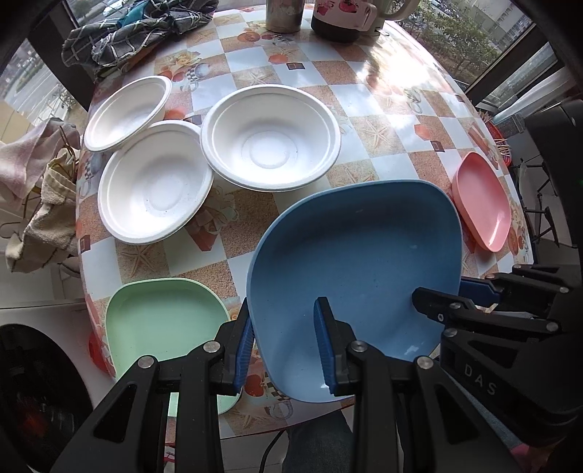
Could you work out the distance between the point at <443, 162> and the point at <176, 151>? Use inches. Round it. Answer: 14 inches.
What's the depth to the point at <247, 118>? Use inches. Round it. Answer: 9 inches.
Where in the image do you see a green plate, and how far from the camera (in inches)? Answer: <160, 320>, 7 inches
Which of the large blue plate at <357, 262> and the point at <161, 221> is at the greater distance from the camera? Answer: The point at <161, 221>.
